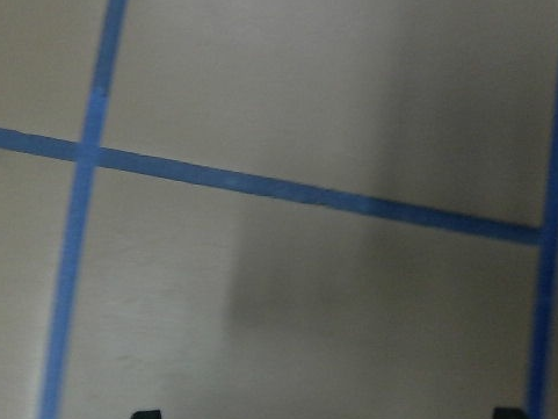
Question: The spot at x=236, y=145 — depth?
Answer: The spot at x=236, y=145 has a depth from the camera of 27.7 centimetres.

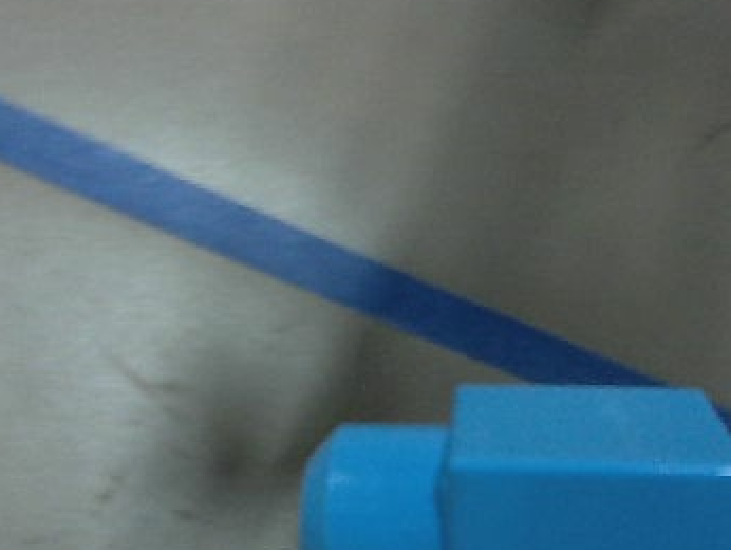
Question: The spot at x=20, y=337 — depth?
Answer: The spot at x=20, y=337 has a depth from the camera of 17.7 centimetres.

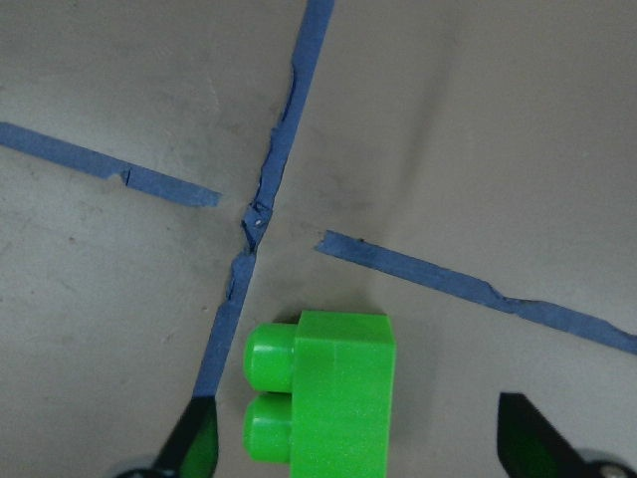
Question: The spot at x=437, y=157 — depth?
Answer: The spot at x=437, y=157 has a depth from the camera of 18.6 centimetres.

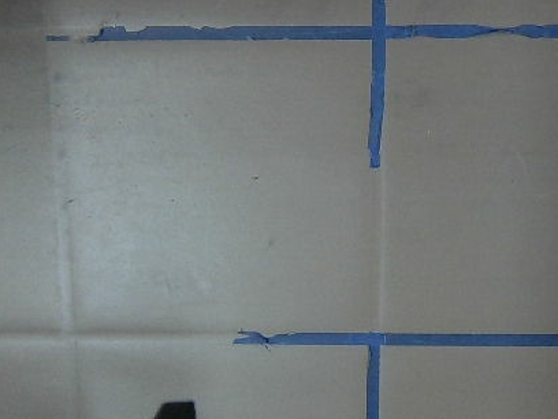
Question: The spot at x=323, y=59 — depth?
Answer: The spot at x=323, y=59 has a depth from the camera of 47.4 centimetres.

